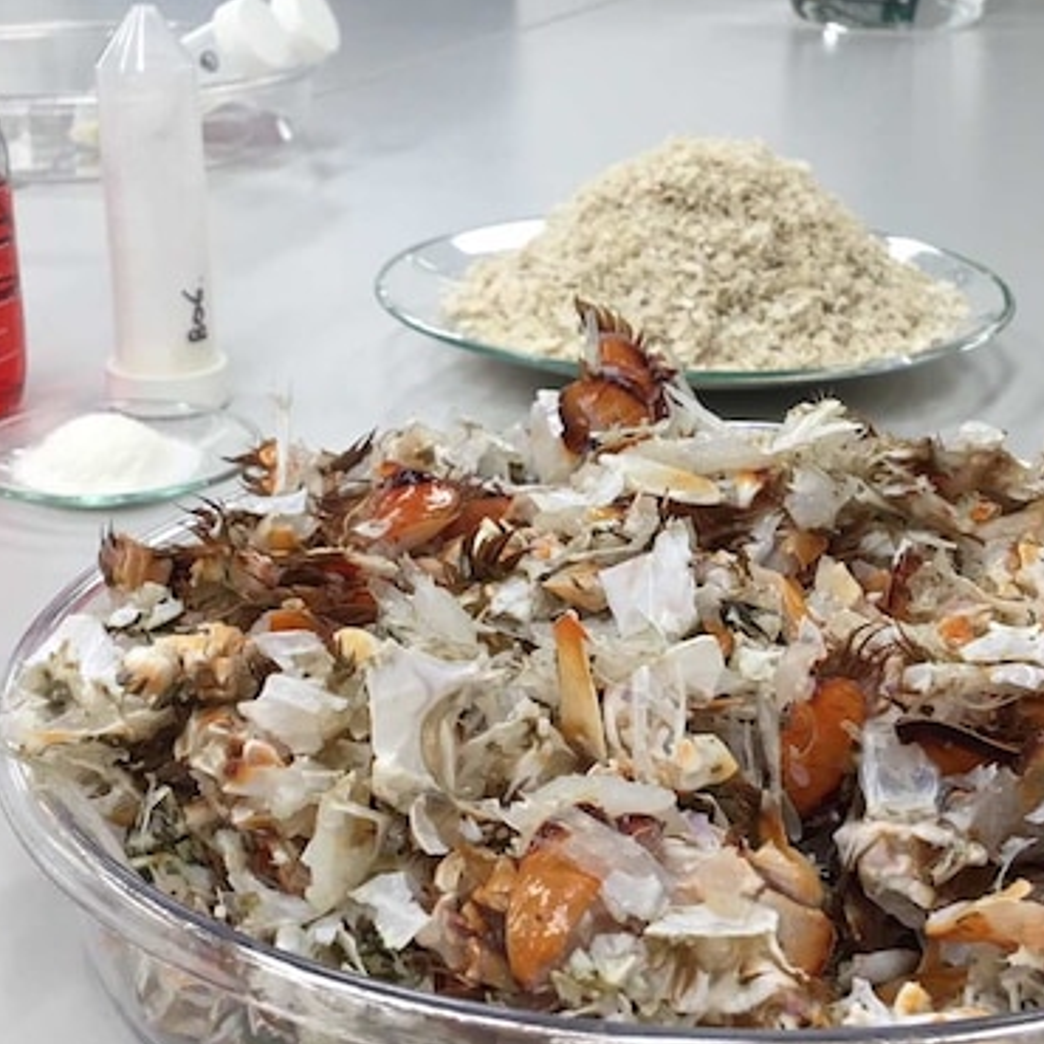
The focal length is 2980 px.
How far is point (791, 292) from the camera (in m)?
0.819
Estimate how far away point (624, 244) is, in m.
0.834
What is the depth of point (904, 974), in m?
0.537
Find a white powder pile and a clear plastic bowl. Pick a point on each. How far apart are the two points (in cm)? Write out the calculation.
White powder pile: pixel (709, 269), depth: about 81.8 cm
Clear plastic bowl: pixel (69, 111), depth: about 108.4 cm
Offset in the image plane: about 23.7 cm
Depth offset = 108.4 - 81.8 = 26.6 cm
Distance = sqrt(offset in the image plane^2 + depth offset^2) = sqrt(23.7^2 + 26.6^2) = 35.6 cm
